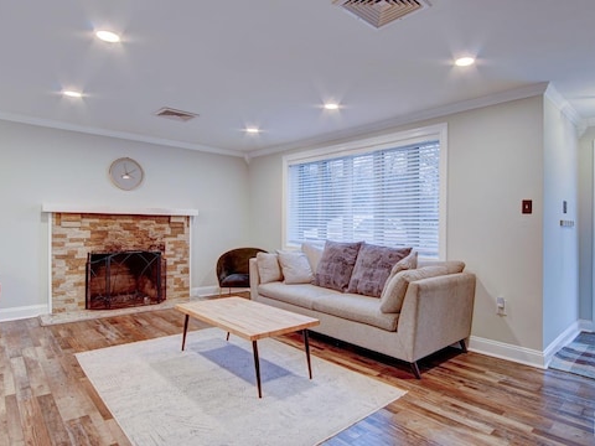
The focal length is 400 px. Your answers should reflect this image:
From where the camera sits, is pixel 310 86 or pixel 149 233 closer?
pixel 310 86

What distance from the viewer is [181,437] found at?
2.25 m

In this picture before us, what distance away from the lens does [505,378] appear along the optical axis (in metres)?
2.93

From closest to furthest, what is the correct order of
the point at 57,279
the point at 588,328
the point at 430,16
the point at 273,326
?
the point at 430,16 → the point at 273,326 → the point at 588,328 → the point at 57,279

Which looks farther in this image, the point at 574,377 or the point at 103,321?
the point at 103,321

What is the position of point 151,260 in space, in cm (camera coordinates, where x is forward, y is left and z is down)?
(566, 197, 52)

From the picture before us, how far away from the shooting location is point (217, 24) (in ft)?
7.95

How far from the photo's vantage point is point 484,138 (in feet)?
11.5

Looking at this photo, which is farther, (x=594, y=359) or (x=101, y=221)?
(x=101, y=221)

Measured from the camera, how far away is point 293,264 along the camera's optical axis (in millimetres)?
4654

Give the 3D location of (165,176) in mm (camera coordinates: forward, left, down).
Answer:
(5851, 1847, -656)

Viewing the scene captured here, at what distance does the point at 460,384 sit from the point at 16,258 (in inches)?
188

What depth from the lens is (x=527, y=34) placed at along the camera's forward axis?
2.34m

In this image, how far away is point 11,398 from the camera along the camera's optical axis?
9.10ft

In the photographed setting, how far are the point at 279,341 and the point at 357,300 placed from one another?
34.6 inches

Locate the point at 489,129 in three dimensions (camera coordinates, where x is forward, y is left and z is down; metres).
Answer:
(3.47, -1.71, -0.83)

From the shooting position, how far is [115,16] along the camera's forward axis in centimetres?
238

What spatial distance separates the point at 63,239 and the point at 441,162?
443 centimetres

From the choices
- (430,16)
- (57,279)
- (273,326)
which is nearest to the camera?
(430,16)

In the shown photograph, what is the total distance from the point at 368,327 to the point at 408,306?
457 millimetres

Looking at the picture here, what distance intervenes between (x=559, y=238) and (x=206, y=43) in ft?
10.9

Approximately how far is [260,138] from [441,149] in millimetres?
2550

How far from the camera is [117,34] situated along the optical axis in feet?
8.51
